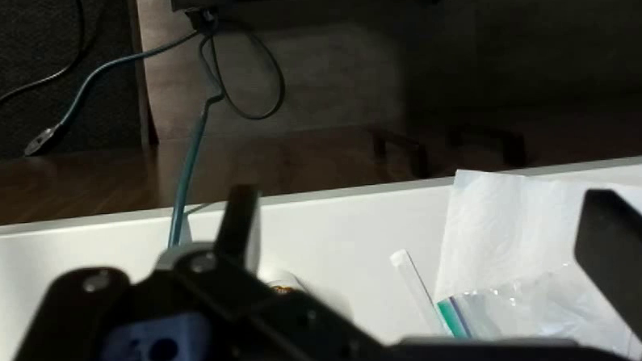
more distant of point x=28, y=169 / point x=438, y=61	point x=438, y=61
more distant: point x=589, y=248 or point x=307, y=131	point x=307, y=131
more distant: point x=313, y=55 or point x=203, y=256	point x=313, y=55
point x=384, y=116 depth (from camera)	1.39 m
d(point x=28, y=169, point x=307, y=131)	0.58 m
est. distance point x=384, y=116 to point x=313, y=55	0.22 m
